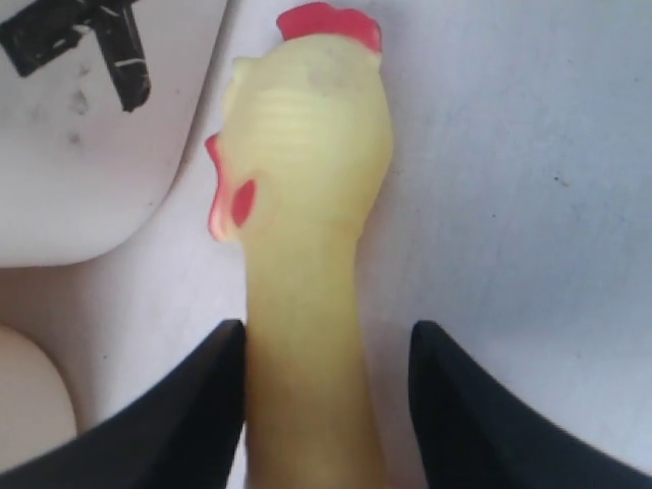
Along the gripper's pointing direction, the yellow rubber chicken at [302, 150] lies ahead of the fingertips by 0.011 m.
